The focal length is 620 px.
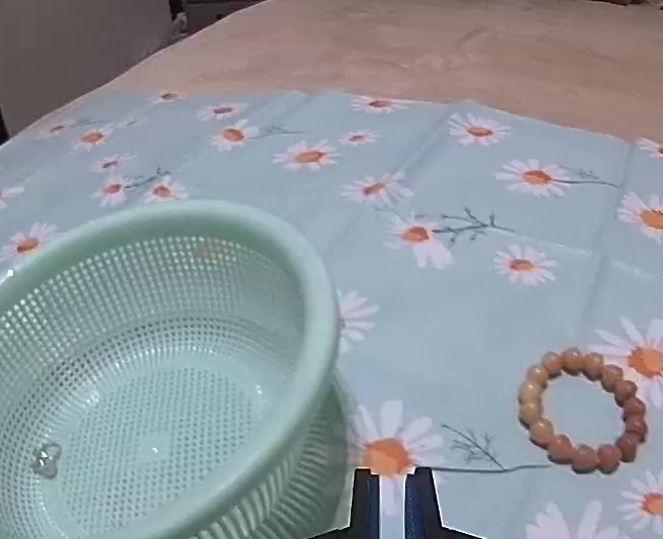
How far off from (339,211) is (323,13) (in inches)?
28.88

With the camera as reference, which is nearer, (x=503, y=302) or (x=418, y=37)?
(x=503, y=302)

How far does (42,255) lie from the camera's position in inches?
12.35

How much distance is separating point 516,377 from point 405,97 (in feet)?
1.38

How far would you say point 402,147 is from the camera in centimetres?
52.9

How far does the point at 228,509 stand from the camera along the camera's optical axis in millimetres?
182

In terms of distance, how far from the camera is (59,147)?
2.195 ft

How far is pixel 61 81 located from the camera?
1839 mm

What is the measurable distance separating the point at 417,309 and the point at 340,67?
508mm

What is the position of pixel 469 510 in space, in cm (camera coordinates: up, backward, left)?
(-10.2, -24.7, -5.8)

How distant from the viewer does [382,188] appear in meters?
0.47

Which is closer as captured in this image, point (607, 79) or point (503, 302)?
point (503, 302)

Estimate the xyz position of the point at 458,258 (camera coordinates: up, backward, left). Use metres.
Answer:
(0.008, -0.387, -0.080)

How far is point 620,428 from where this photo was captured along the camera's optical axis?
0.897 feet

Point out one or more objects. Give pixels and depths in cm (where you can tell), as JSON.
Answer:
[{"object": "wooden bead bracelet", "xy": [583, 407]}, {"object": "small silver ring", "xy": [44, 462]}, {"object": "mint green perforated basket", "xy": [295, 268], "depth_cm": 26.4}]

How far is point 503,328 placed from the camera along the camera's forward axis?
0.33 m

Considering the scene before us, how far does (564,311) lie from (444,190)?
0.502 feet

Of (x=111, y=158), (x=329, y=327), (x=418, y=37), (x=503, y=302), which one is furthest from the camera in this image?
(x=418, y=37)
